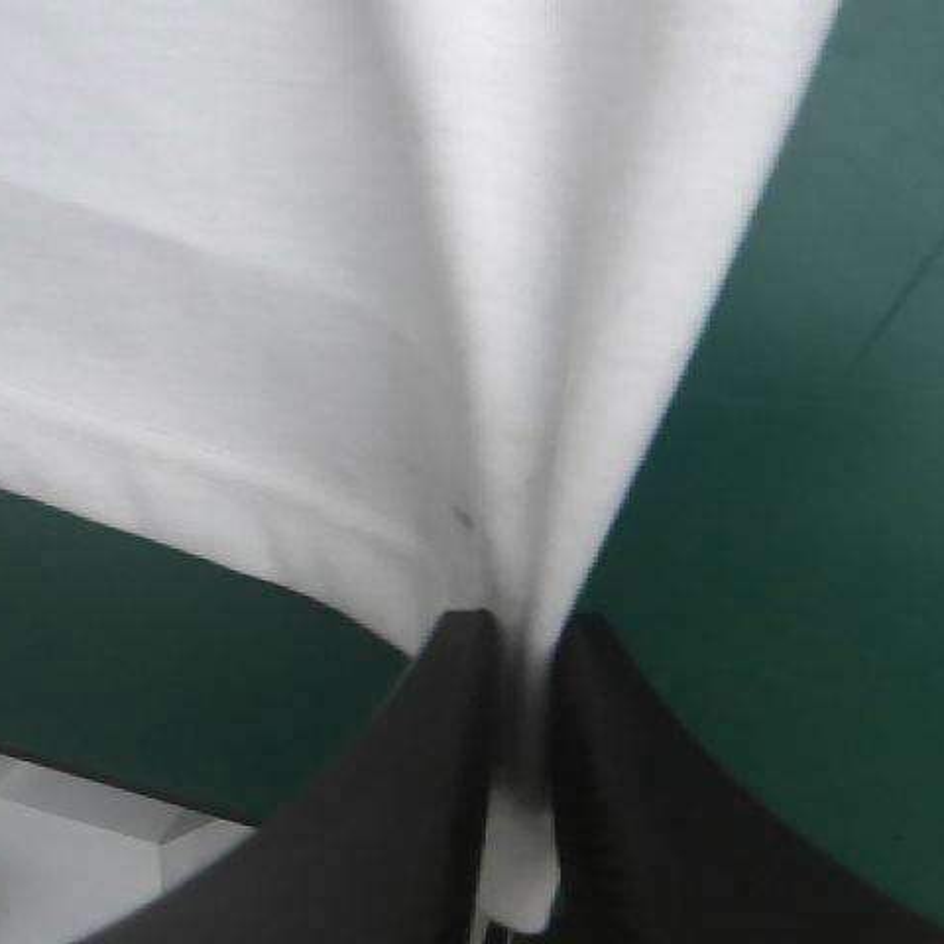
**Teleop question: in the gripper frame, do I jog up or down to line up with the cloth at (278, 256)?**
You'd move up.

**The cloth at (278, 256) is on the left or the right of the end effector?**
Left, no doubt.

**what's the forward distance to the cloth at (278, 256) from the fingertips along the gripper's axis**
The cloth at (278, 256) is 5.6 cm ahead.

